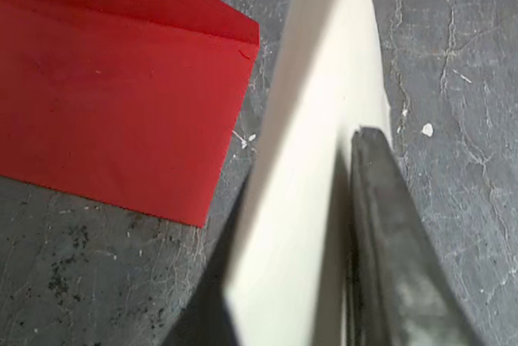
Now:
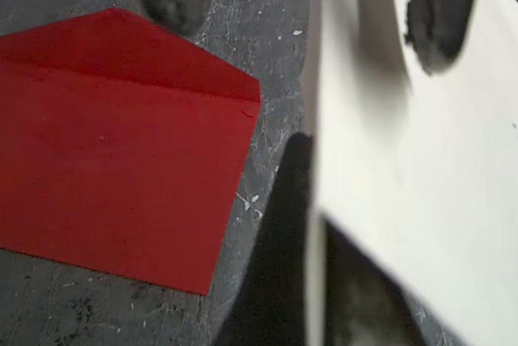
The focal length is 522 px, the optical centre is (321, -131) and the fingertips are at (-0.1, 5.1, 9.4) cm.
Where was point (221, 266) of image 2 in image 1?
[217, 201]
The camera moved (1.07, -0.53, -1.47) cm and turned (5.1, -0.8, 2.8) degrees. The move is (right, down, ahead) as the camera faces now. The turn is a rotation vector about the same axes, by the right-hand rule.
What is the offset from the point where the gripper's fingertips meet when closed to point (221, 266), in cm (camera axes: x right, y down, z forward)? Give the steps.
In image 1: (217, 201)
Lens distortion: small, but non-square pixels can throw off triangulation
Depth ~ 29.9 cm
Right of the camera ~ -5.7 cm
Down from the camera ~ 21.3 cm
Offset = (right, down, depth) - fingertips = (-5.7, 21.3, 29.9) - (-0.1, 5.1, 9.4) = (-5.6, 16.2, 20.5) cm
Between the fingers? no
